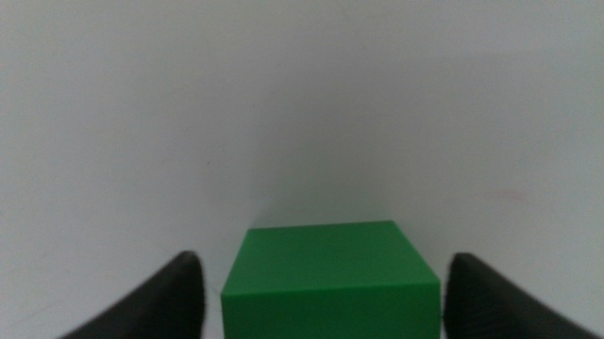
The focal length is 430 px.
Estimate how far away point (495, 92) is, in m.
0.149
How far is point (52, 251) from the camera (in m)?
0.154
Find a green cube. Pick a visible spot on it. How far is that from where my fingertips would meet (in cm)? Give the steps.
Where the fingertips would meet: at (326, 282), depth ≈ 11.9 cm
Green cube: at (334, 282), depth ≈ 10.6 cm
Forward = object depth − fingertip depth = 10.6 − 11.9 = -1.3 cm
Right of the fingertips ≈ 0.1 cm
Down from the fingertips ≈ -0.3 cm
Total distance = √(forward² + right² + down²) = √((-1.3)² + 0.1² + (-0.3)²) = 1.3 cm
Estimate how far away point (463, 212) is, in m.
0.155
